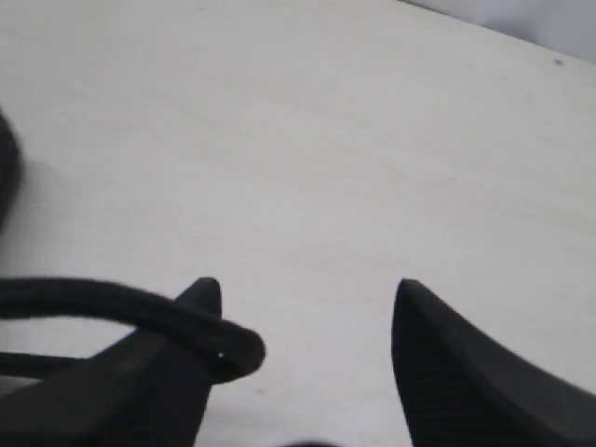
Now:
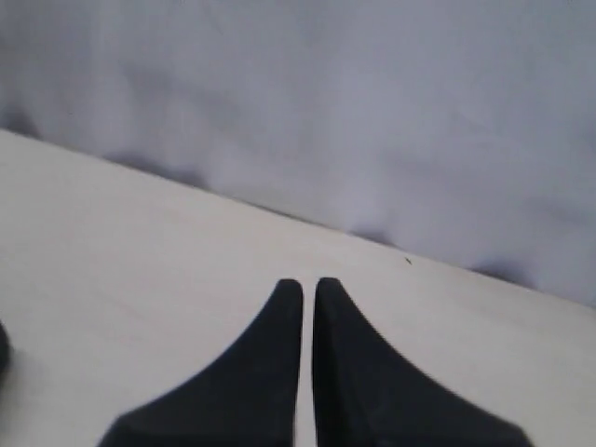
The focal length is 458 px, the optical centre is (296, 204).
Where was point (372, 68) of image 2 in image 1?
out of view
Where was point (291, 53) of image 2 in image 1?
out of view
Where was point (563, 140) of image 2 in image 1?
out of view
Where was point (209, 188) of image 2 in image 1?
out of view
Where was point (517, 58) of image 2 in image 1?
out of view
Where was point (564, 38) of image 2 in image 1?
out of view
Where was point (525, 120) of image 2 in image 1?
out of view
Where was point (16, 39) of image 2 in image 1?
out of view
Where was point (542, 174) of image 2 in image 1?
out of view
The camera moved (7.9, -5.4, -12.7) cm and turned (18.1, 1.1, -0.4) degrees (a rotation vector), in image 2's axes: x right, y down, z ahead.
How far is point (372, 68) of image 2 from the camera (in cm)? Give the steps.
In image 1: out of view, so can't triangulate
Depth by eye ≈ 40.6 cm
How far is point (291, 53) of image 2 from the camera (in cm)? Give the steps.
In image 1: out of view, so can't triangulate
Depth by eye ≈ 40.8 cm
